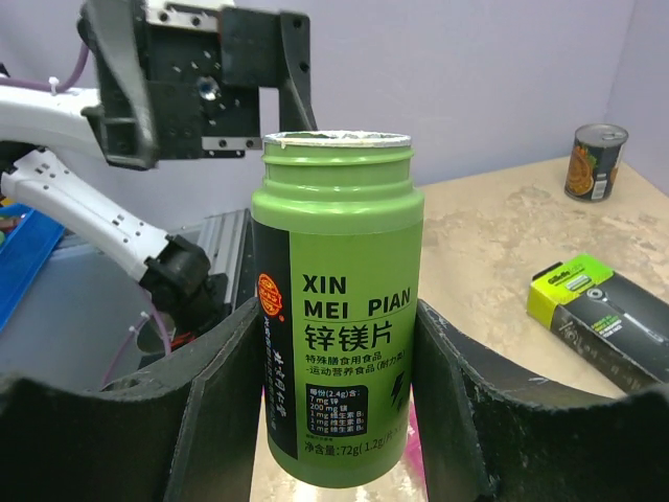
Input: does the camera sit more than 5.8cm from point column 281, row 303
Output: yep
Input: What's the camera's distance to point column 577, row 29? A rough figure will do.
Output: 69cm
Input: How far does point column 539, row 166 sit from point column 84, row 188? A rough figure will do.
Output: 77cm
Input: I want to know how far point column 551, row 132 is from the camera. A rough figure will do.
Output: 81cm
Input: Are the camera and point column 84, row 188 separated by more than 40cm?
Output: yep
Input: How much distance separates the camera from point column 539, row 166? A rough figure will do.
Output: 80cm
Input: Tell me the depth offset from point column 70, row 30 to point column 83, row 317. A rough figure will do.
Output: 10cm
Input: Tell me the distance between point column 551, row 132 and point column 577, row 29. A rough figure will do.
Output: 18cm
